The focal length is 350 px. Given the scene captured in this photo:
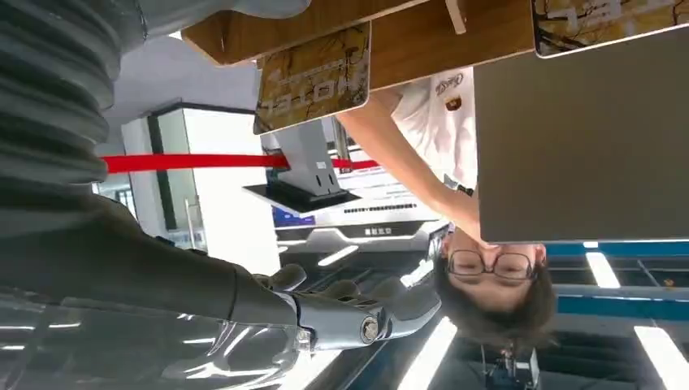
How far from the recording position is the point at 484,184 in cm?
25.1

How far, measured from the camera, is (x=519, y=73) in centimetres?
25.3
